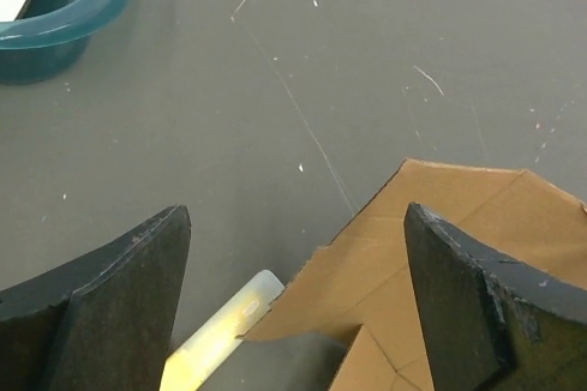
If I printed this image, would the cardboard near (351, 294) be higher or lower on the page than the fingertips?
Lower.
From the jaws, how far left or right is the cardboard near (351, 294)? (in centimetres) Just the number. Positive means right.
3.1
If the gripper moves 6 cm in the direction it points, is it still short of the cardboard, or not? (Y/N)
N.
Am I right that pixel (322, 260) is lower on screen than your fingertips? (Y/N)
Y.
